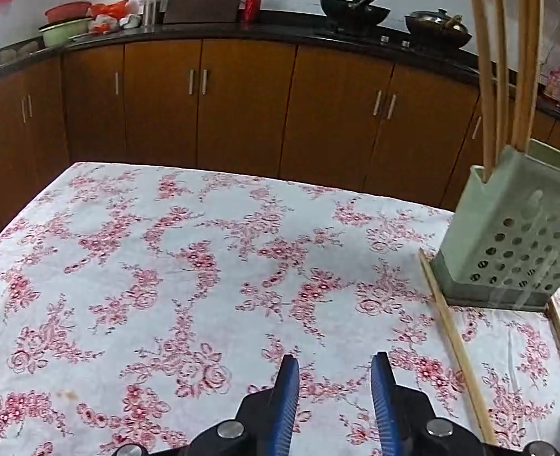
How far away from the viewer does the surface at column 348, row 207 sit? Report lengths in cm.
It's 35.8 centimetres away.
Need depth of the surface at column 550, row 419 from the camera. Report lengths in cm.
I'd say 15.9 centimetres.
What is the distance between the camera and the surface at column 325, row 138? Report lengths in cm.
Approximately 139.3 centimetres.
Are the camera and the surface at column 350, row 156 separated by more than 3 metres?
no
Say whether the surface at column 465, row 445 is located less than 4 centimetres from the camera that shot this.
no
